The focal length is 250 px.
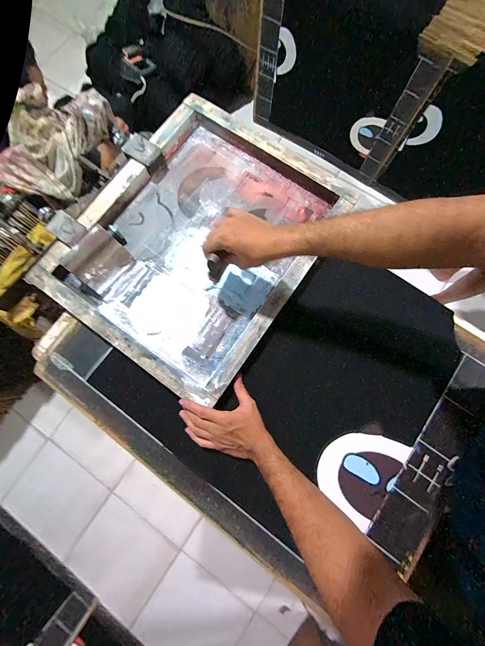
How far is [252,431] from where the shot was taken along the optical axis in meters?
0.443

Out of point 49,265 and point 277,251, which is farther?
point 49,265

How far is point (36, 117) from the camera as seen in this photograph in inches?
20.92

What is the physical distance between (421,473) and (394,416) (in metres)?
0.104

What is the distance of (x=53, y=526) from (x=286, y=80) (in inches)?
93.08

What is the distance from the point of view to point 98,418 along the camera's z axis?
0.496 m

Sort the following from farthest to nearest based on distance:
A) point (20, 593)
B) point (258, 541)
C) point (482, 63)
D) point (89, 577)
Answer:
point (89, 577) → point (20, 593) → point (482, 63) → point (258, 541)

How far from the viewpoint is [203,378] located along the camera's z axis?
50.5cm

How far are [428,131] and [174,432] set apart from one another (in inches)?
60.53

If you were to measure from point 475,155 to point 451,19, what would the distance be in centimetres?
50.4

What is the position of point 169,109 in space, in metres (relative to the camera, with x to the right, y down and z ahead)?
(-0.388, -1.144, 1.342)

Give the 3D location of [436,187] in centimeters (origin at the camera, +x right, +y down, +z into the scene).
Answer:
(100.6, -70.6, 130.3)

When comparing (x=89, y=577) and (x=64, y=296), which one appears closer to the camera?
(x=64, y=296)

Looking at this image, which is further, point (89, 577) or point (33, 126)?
point (89, 577)

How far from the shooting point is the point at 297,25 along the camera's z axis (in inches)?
41.85

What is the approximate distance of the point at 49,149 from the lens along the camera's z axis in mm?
555

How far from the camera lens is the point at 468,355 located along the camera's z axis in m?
0.508

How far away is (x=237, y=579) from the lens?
1.117 m

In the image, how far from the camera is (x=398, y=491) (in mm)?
464

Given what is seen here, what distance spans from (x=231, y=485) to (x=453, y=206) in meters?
0.552

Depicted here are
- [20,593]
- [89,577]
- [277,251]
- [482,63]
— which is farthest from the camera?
[89,577]

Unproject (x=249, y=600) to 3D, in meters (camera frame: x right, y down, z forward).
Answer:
(0.032, 1.197, 1.084)

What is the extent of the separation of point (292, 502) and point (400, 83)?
1.462 meters
